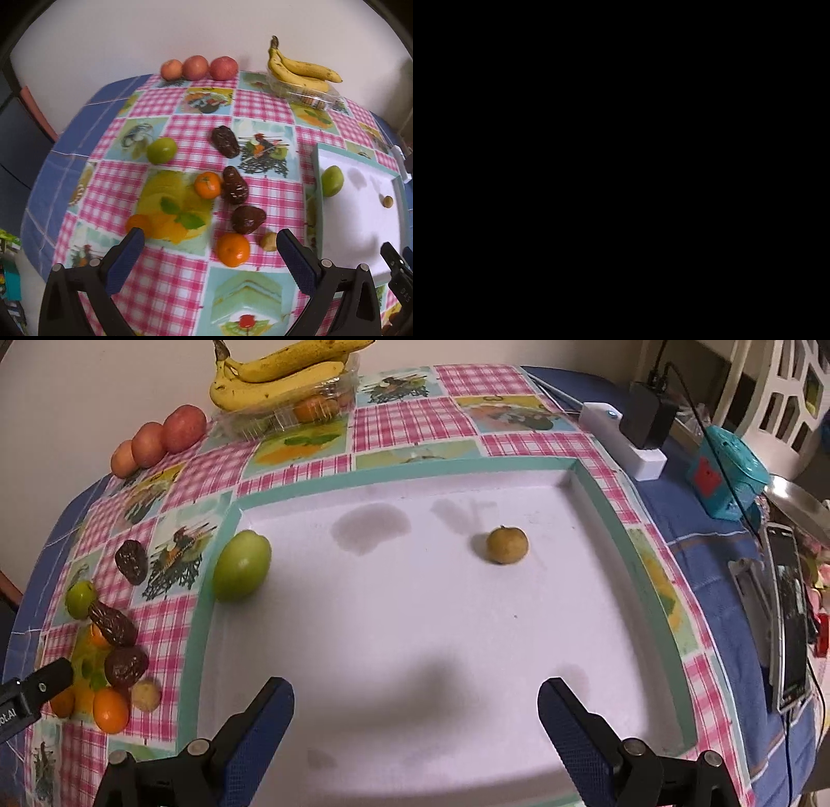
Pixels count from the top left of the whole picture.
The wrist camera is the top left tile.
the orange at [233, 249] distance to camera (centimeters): 15.0
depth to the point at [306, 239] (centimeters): 17.2
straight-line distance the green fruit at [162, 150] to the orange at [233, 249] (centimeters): 16.2
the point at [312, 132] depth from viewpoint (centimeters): 24.7
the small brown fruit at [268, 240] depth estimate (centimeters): 16.0
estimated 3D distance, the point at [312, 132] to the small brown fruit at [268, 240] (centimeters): 22.6
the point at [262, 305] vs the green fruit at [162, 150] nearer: point at [262, 305]
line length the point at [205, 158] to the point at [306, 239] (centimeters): 18.9
